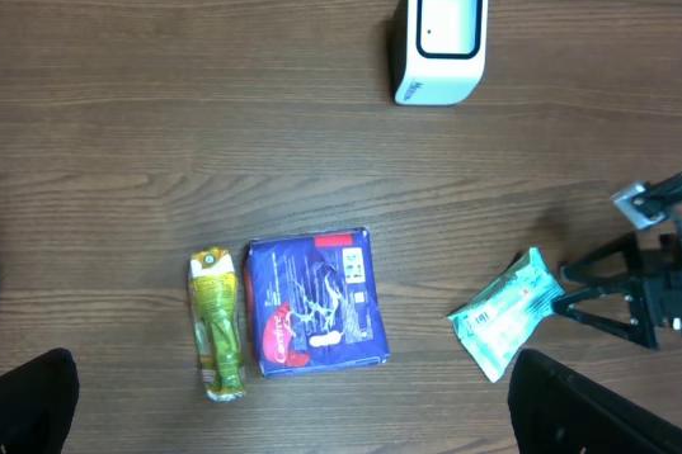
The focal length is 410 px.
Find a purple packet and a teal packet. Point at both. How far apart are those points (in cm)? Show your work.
Purple packet: at (316, 325), depth ≈ 37.6 cm
Teal packet: at (494, 321), depth ≈ 43.1 cm
Difference across the image ≈ 19.1 cm
Depth difference = 43.1 − 37.6 = 5.5 cm
Total distance = √(difference across the image² + depth difference²) = √(19.1² + 5.5²) = 19.9 cm
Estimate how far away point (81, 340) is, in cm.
40.9
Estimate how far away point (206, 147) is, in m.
0.459
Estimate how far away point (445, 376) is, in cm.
43.7
